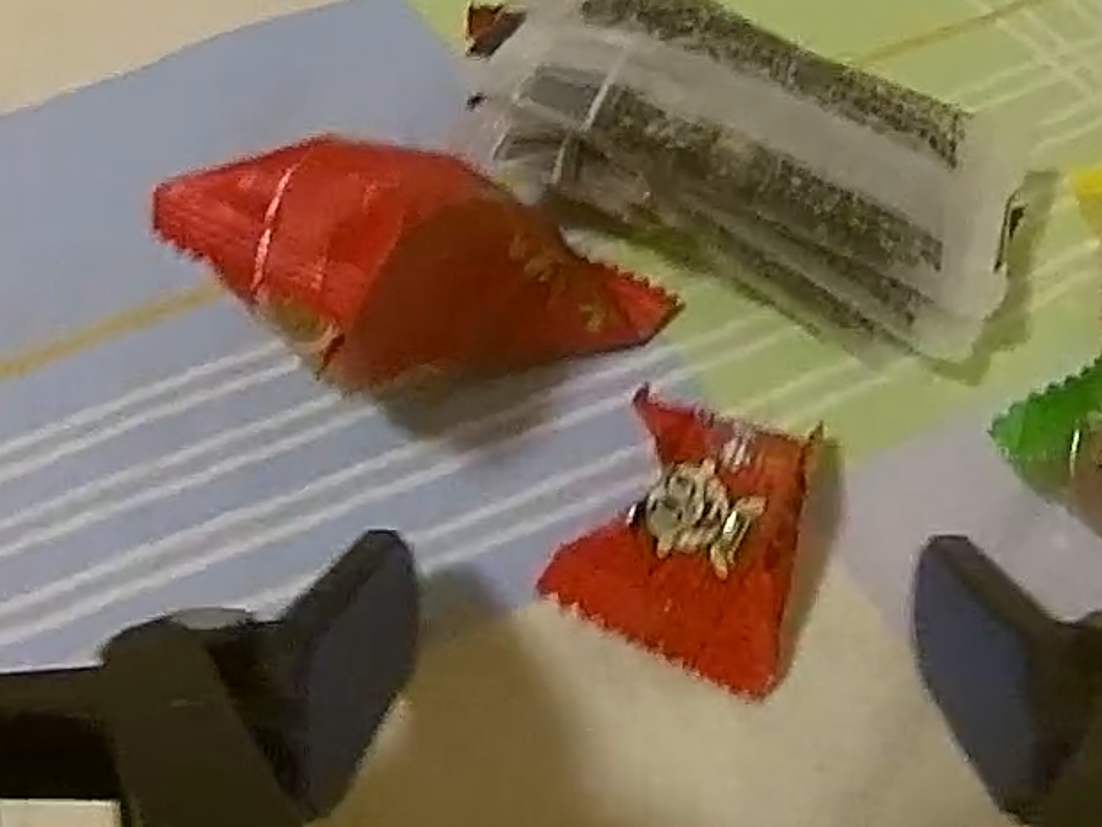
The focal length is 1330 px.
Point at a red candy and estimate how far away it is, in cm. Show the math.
Location: (390, 262)
Edge pixels: (332, 381), (469, 167)
Size in the image = √((469 − 332)² + (381 − 167)²) = 254 px
True size ≈ 3.4 cm
Distance = focal length × true size / size in the image = 1330 × 3.4 / 254 = 17.8 cm
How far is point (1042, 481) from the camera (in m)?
0.18
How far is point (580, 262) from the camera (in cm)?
19.9
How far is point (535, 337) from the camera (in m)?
0.19
